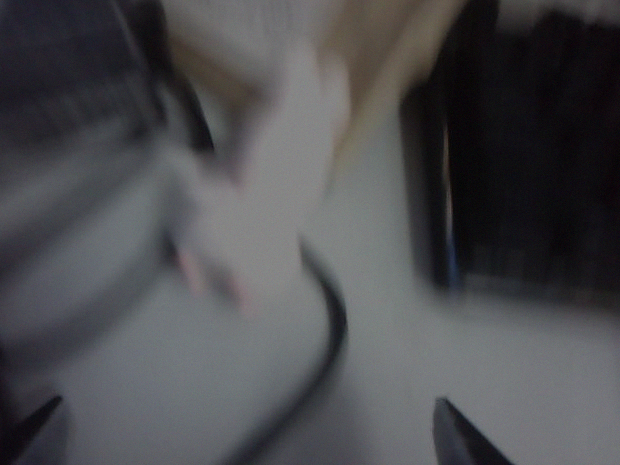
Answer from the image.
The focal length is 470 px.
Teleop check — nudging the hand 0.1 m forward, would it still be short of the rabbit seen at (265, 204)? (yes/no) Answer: No
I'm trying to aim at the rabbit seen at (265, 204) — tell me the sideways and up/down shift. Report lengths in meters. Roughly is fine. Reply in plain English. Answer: 0.00 m to the right and 0.02 m up, then it's aligned.
